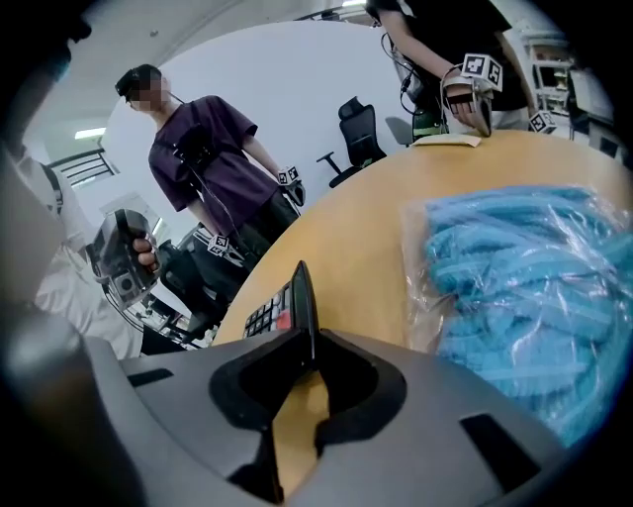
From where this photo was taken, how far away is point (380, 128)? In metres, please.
1.11

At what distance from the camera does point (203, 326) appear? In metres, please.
0.99

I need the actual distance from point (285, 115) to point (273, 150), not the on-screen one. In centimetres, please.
40

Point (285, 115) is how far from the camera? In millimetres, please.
1205

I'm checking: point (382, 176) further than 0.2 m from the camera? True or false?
True

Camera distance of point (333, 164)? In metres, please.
1.49

